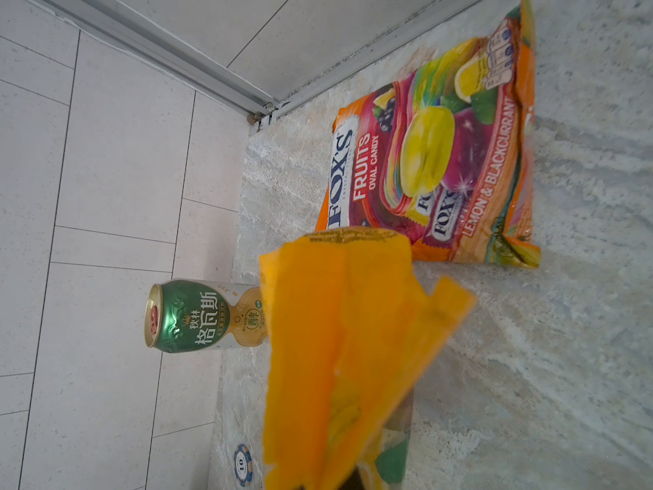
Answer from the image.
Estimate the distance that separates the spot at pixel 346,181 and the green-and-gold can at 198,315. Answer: roughly 168 millimetres
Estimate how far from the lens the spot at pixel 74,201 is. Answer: roughly 306 millimetres
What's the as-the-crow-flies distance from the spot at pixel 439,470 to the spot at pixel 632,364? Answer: roughly 112 millimetres
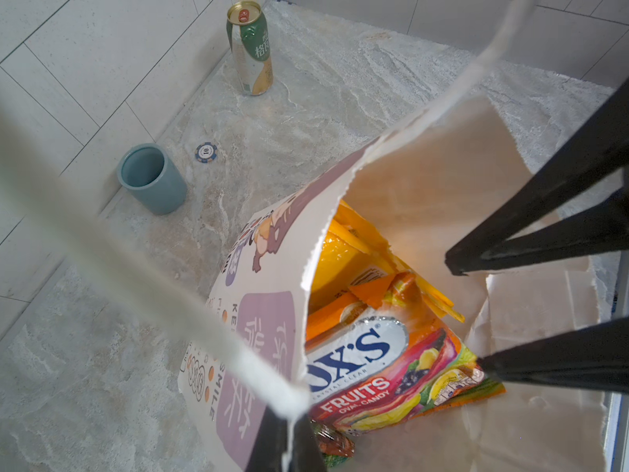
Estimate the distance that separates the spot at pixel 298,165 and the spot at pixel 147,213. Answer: roughly 267 millimetres
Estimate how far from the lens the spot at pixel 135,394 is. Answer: roughly 313 millimetres
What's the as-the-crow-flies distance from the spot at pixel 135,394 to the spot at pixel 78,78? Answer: roughly 426 millimetres
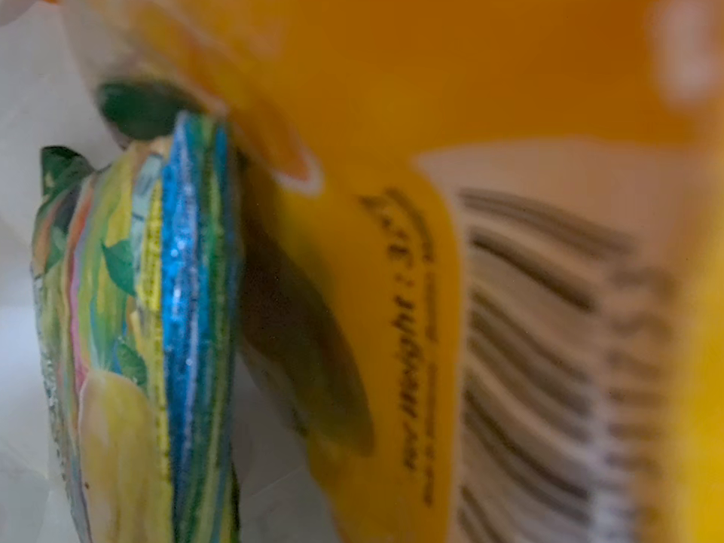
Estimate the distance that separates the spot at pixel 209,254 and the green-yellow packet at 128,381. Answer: roughly 23 millimetres
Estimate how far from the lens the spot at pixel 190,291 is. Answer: roughly 70 millimetres
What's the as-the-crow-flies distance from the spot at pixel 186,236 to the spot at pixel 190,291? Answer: roughly 7 millimetres
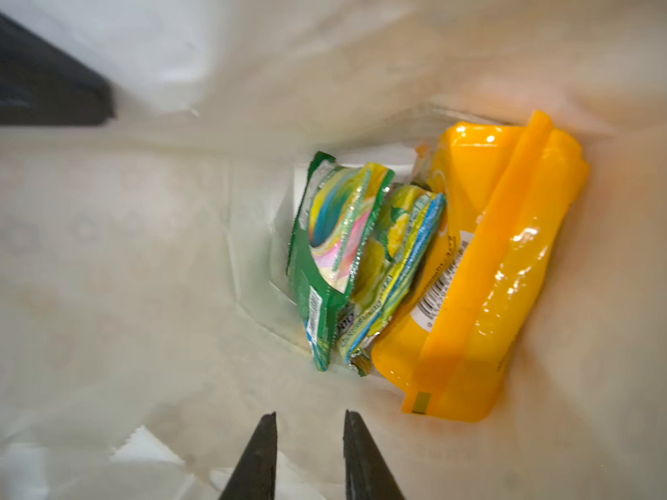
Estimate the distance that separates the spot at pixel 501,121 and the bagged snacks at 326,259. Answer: roughly 123 millimetres
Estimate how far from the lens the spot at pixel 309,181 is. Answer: roughly 254 millimetres
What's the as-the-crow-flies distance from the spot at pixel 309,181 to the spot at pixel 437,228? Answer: roughly 127 millimetres
